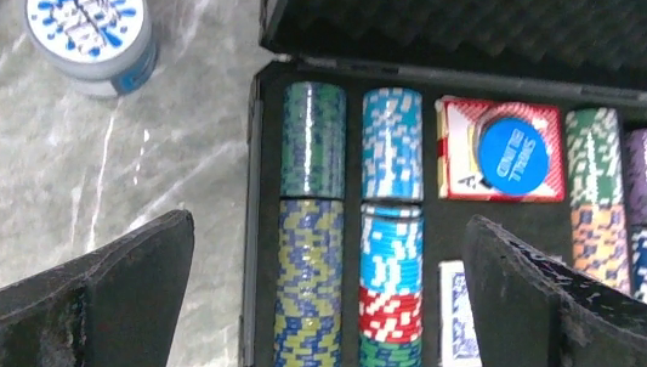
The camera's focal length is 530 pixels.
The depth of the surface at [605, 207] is 350 mm.
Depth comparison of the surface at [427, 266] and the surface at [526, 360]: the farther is the surface at [427, 266].
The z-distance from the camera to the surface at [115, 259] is 106 mm.
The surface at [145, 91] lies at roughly 357 mm from the camera.
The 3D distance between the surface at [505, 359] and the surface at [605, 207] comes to 289 mm.
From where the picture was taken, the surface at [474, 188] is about 338 mm away.
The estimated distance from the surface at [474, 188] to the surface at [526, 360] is 253 mm.
